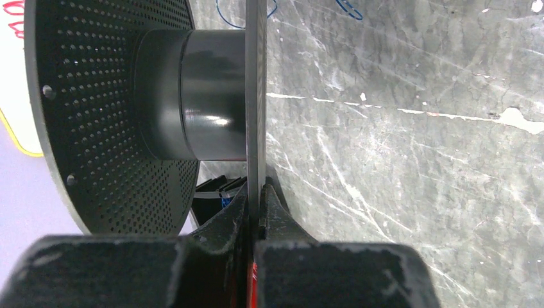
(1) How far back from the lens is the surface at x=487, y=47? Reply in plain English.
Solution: That's 21.5 cm.
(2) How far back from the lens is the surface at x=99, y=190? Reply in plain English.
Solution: That's 12.3 cm.
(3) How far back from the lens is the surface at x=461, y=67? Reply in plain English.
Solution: That's 23.0 cm.
